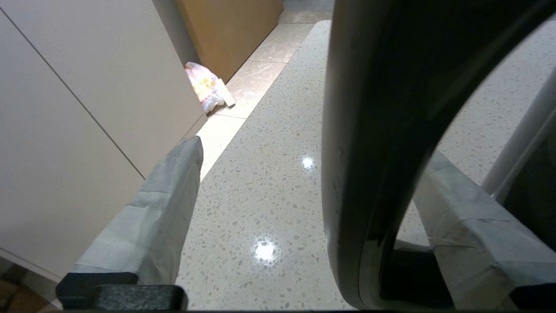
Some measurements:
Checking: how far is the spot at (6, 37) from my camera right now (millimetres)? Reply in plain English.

It's roughly 863 millimeters from the lens.

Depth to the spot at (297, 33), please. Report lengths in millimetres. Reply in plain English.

The camera is 2245 millimeters from the spot at (297, 33).

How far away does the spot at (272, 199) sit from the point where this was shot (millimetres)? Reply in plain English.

260 millimeters or so.

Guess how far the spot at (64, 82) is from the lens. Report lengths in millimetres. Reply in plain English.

Roughly 1018 millimeters from the viewpoint.

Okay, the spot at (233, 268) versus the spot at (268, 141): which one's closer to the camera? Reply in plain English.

The spot at (233, 268) is nearer.

